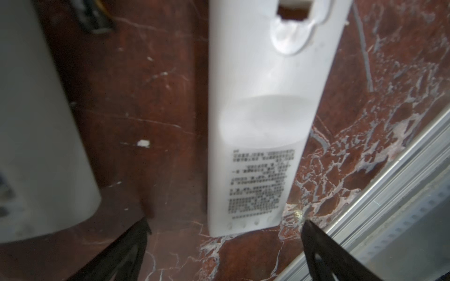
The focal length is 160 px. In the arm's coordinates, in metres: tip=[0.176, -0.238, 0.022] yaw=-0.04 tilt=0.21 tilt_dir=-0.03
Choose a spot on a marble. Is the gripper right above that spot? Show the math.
Marble: pixel (133, 74)
Spot straight below the gripper: (222, 231)
Gap right in the picture: about -0.033 m
Gap up in the picture: about 0.082 m
Picture right, in the arm's axes = (cos(yaw), sin(yaw)) = (cos(-0.04), sin(-0.04)) = (0.999, -0.040)
Picture up, in the arm's axes = (-sin(yaw), cos(yaw)) = (0.040, 0.999)
Move = gap right * picture right + gap up * picture up = -0.033 * (0.999, -0.040) + 0.082 * (0.040, 0.999) = (-0.030, 0.083) m
Goal = tip + move = (0.176, -0.238) + (-0.030, 0.083) = (0.146, -0.155) m
Length of the move = sqrt((-0.030)^2 + 0.083^2) = 0.088 m
Lined up (within 0.02 m)? 0.088 >= 0.02, so no
